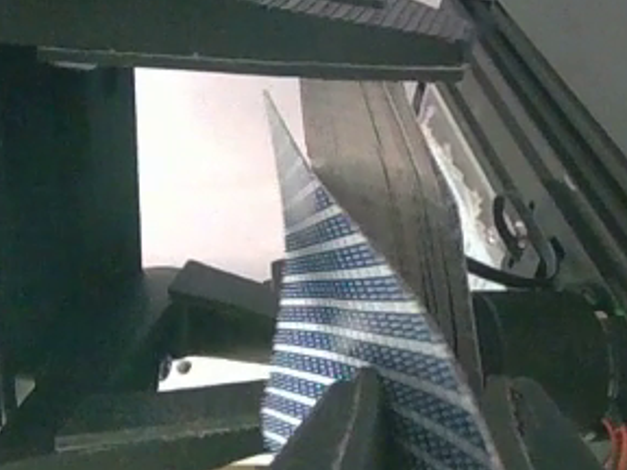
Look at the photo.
farther from camera: the spot at (153, 368) than the spot at (20, 131)? Answer yes or no.
Yes
Along the viewing direction, how far away is the spot at (314, 323)? Round it.
4 in or so.
How far into the scene is the spot at (107, 414), counting from the camera? Round it.
Looks like 6 in.
Which lies at the greater depth: the spot at (429, 66) or the spot at (201, 349)?
I'd go with the spot at (201, 349).
How far does the spot at (469, 436) lie from the point of view of this shot? Round it.
The depth is 3 in.
